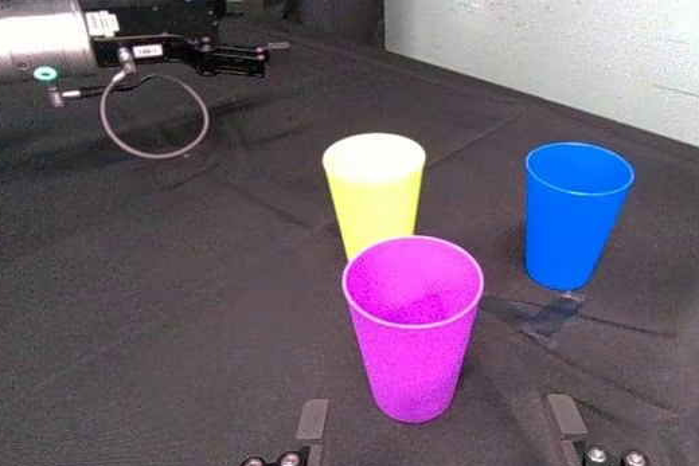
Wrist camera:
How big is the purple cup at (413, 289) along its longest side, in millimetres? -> About 90 millimetres, I think.
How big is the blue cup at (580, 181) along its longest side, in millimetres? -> About 95 millimetres, I think.
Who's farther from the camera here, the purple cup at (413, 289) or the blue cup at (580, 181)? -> The blue cup is deeper.
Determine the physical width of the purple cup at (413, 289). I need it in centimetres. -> Approximately 5.6 centimetres.
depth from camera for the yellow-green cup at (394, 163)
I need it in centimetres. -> It's about 35.7 centimetres away.
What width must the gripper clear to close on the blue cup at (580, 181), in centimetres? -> Looks like 5.3 centimetres.
